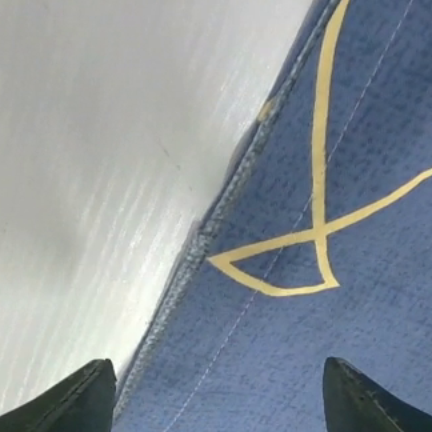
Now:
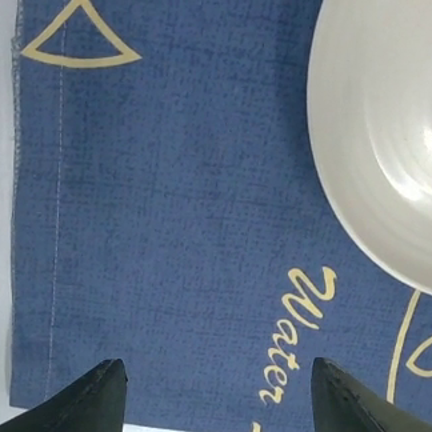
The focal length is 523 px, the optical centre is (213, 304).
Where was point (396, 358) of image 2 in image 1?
out of view
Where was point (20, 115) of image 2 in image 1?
[173, 315]
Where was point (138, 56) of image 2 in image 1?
[336, 284]
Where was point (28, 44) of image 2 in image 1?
[222, 253]
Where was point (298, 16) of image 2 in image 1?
out of view
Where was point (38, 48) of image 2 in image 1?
[233, 262]
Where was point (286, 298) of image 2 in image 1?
out of view
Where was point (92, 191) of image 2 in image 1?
[222, 398]
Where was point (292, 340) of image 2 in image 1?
out of view
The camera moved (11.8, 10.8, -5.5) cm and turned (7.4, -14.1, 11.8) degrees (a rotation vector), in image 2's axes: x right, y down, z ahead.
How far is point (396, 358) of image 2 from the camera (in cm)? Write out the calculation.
In image 1: out of view, so can't triangulate
Depth by eye ≈ 28.8 cm
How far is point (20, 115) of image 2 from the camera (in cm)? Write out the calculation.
In image 1: (173, 315)
Lens distortion: small
With the camera's turn undone = (173, 315) rotated by (-7.4, 14.1, -11.8) degrees = (313, 378)
Disparity in x = 313 - 20 = 293 px
Pixels from centre = 313 - 213 = 100 px
Depth = (focal length × move right - pixels from centre × move ahead) / disparity = (523 × 11.8 - 100 × (-5.5)) / 293 = (6171.4 - (-550)) / 293 = 6721.4 / 293 = 22.9 cm
